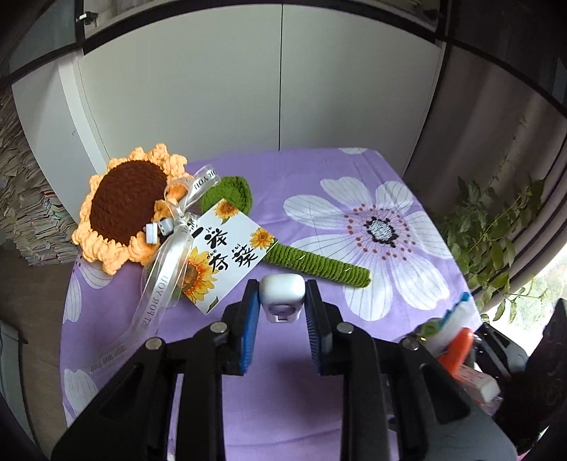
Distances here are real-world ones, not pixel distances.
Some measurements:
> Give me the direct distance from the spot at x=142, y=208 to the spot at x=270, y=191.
Straight line: 18.4 cm.
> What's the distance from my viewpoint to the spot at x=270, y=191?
About 32.2 cm from the camera.
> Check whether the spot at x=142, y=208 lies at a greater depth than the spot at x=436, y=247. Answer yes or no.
no
